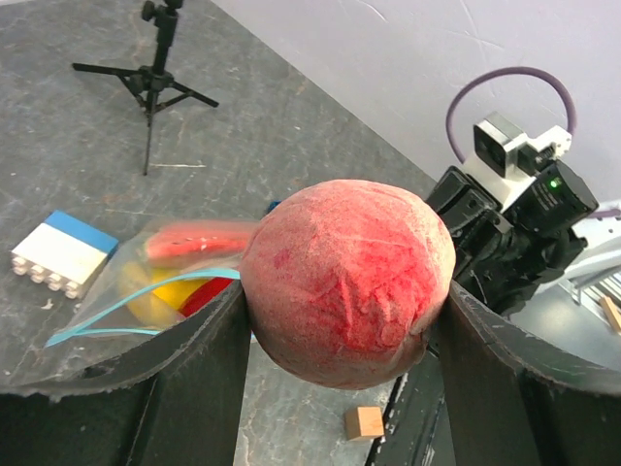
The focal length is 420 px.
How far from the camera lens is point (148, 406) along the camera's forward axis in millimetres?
70

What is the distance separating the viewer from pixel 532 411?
6.5 cm

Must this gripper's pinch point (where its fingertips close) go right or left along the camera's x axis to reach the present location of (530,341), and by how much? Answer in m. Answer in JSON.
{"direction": "right", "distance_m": 0.034}

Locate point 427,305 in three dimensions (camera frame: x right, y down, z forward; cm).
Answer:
(3.1, 1.9, 11.0)

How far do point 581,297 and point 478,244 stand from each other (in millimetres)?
639

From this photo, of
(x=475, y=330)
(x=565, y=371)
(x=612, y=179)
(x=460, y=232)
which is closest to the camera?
(x=565, y=371)

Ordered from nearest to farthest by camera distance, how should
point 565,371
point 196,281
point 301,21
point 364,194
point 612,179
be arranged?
point 565,371 → point 364,194 → point 196,281 → point 612,179 → point 301,21

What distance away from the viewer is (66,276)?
0.400 meters

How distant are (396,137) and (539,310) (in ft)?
1.410

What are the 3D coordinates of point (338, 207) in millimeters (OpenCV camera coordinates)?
(8, -7, 120)

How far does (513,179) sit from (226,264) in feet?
0.816

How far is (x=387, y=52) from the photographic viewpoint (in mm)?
756

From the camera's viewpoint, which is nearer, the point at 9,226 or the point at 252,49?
the point at 9,226

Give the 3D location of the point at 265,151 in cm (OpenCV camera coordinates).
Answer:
(-6.7, -12.4, 65.1)

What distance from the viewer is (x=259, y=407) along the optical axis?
0.437m

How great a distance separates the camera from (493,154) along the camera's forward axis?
13.29 inches

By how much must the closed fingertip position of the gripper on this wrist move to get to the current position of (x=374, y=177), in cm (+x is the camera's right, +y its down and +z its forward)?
(10.2, -11.8, 58.8)

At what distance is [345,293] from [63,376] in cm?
37.1

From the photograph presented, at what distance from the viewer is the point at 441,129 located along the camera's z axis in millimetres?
789

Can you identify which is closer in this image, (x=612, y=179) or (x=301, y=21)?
(x=612, y=179)

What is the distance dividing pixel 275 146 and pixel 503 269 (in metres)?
0.385

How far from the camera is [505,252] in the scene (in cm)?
40.3

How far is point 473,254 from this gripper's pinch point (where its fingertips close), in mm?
246

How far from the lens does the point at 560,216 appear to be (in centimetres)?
37.2

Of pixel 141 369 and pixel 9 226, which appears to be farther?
pixel 9 226

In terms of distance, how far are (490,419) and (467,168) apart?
316 millimetres

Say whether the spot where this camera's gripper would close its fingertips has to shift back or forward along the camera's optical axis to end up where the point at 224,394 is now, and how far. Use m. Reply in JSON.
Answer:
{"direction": "back", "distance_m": 0.040}
